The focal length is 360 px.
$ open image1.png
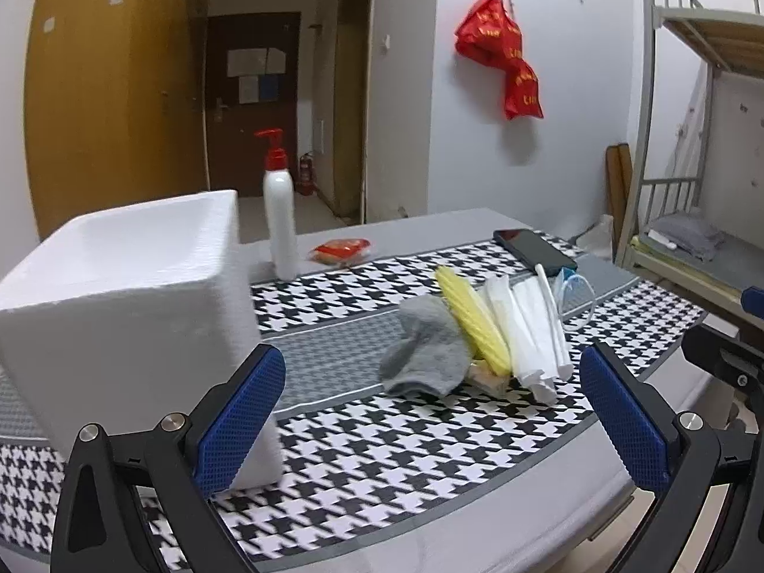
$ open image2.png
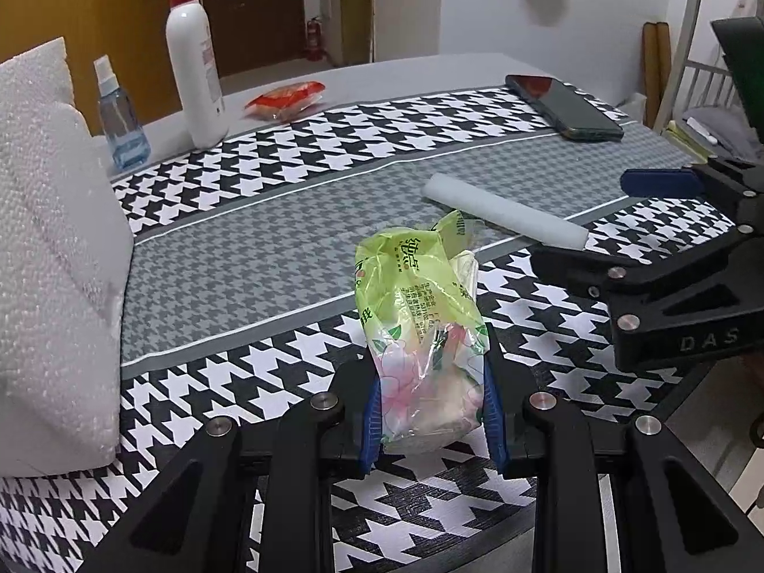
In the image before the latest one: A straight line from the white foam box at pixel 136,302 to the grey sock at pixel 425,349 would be 222 mm long.
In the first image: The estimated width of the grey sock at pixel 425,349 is 63 mm.
